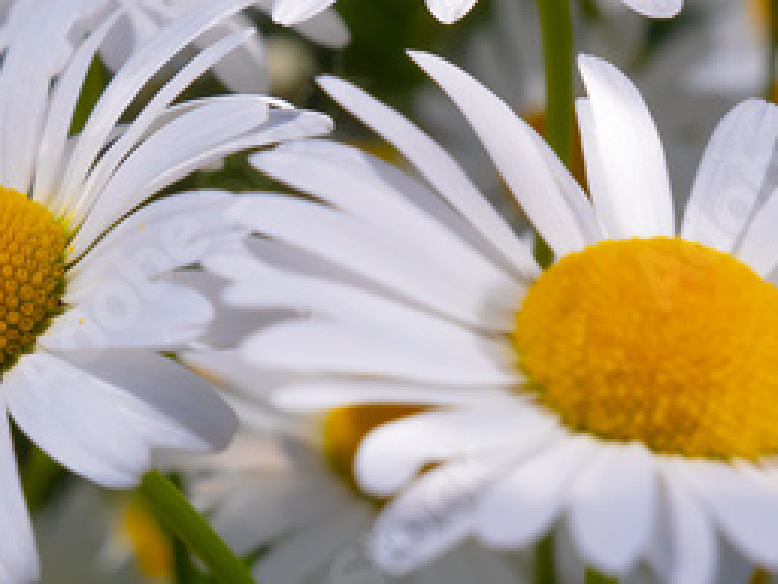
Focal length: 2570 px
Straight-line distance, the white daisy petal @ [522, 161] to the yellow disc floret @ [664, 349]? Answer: 20 mm
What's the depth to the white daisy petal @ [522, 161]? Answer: 190 mm
